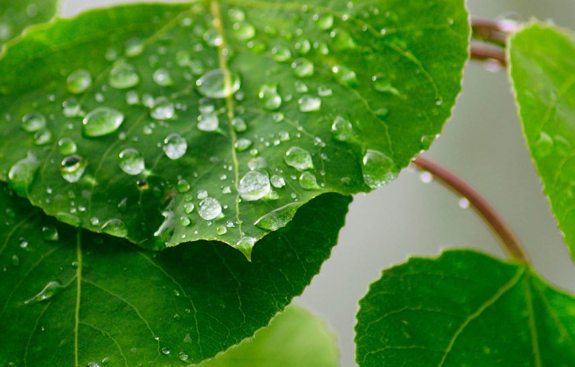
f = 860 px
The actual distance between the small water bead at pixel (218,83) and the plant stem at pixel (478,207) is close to 1.5 inches.
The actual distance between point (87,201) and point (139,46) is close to 0.8 inches.
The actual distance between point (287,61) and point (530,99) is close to 1.0 inches.
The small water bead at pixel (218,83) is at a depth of 3.5 inches.
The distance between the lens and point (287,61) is 3.5 inches.
